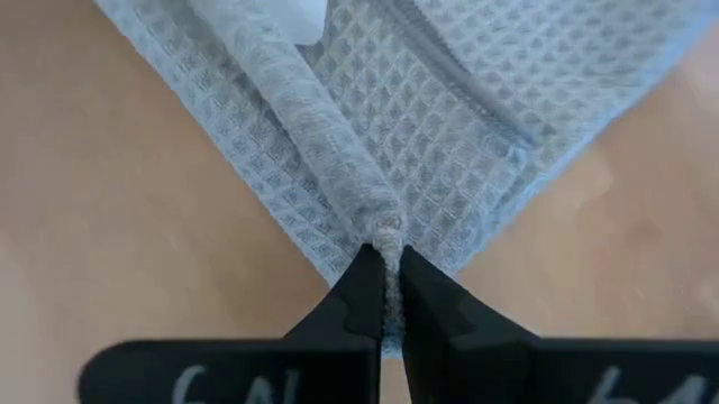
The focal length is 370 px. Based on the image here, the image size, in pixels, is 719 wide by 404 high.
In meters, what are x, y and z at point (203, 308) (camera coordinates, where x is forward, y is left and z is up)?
(0.116, 0.050, -0.033)

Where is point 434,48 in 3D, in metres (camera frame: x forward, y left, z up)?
(0.129, -0.026, 0.055)

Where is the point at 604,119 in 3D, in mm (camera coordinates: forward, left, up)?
(125, -85, 29)

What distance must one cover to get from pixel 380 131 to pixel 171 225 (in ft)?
0.246

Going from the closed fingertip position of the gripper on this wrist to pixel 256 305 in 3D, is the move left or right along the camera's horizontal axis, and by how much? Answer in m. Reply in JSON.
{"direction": "left", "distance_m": 0.044}

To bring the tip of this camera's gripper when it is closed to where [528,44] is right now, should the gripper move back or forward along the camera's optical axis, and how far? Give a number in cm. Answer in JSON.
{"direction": "forward", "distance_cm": 2.3}

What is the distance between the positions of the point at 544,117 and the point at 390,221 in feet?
0.221

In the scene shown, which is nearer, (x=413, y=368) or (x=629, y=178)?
(x=413, y=368)

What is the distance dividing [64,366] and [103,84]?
3.53 inches

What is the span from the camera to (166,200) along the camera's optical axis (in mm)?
117

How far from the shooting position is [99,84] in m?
0.119

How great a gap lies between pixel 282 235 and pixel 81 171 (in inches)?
2.66

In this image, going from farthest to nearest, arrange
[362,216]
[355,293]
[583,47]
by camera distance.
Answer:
[583,47]
[362,216]
[355,293]

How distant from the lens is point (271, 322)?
0.117 meters

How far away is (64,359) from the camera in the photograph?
0.111 m

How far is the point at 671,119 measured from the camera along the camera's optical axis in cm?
13.6

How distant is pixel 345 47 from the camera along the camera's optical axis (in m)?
0.128

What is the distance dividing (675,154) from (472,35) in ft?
0.290

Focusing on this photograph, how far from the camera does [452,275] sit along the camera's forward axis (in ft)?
0.391

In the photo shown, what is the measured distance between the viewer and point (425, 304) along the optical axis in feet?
0.228

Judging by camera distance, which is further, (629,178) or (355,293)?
(629,178)

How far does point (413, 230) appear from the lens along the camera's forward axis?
0.118 m

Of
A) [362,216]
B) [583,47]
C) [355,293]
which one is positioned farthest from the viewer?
[583,47]

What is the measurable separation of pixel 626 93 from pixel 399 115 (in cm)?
8.0

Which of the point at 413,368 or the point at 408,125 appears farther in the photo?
the point at 408,125

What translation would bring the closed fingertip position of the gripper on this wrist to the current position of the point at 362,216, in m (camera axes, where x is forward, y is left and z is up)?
(0.002, 0.010, 0.015)

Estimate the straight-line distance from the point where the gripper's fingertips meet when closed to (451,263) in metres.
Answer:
0.021
